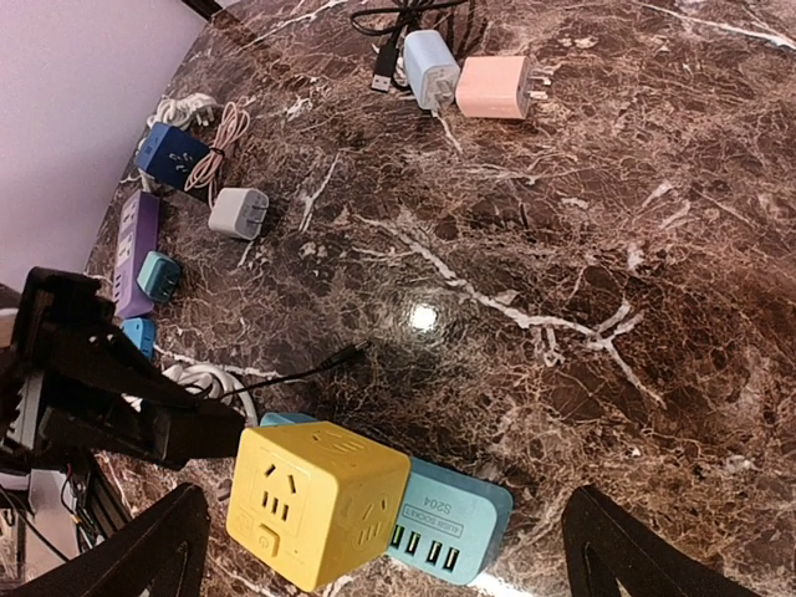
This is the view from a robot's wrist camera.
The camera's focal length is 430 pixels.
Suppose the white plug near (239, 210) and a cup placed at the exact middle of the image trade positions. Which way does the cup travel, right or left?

Left.

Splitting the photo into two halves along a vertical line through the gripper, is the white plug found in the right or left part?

Left.

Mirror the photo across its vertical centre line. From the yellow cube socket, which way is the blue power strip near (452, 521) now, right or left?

Left.

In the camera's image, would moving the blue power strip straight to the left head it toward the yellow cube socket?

Yes.

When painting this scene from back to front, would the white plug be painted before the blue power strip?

Yes.

